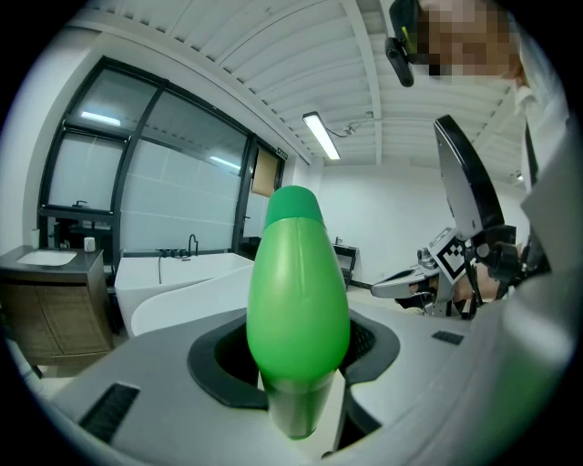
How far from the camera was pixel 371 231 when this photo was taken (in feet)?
8.195

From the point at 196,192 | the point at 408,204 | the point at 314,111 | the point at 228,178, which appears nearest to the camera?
the point at 314,111

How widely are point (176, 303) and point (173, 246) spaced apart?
0.924 m

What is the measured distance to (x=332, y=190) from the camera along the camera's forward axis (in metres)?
2.906

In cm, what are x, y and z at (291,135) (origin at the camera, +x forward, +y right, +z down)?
(216.9, -2.0, -173.4)

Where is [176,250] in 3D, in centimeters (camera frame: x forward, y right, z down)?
(130.3, -133.4, 22.1)

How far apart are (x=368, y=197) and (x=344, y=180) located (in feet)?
2.044

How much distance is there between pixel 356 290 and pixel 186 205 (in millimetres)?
3056

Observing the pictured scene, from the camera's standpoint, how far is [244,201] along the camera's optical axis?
6.829 feet

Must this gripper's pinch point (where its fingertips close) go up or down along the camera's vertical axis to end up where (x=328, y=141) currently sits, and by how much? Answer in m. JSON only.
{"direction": "up", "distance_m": 1.349}

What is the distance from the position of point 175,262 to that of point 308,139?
2.873 metres

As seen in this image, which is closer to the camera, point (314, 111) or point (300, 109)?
point (314, 111)

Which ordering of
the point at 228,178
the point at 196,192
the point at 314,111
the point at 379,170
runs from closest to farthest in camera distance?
the point at 314,111
the point at 196,192
the point at 228,178
the point at 379,170

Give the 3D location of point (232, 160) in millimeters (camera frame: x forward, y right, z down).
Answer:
(1847, -895, -1074)

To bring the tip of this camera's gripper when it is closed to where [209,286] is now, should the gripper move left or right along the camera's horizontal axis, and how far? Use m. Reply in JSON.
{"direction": "left", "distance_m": 0.662}

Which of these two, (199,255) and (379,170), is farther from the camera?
(379,170)

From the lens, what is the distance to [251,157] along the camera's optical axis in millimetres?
2036

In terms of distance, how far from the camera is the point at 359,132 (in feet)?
6.104

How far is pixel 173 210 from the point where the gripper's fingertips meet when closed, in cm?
181.3

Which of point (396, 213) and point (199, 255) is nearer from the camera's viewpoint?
point (199, 255)

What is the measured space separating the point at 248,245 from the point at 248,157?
1.456 metres

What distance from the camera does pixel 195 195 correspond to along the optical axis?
1.470 m

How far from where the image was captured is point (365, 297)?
2.117 m

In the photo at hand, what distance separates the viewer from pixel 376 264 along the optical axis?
2422mm

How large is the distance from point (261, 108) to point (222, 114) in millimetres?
555

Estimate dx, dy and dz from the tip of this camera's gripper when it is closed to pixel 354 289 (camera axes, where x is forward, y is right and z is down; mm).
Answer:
(2302, 1204, 1078)

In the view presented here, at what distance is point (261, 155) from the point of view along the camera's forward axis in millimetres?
2208
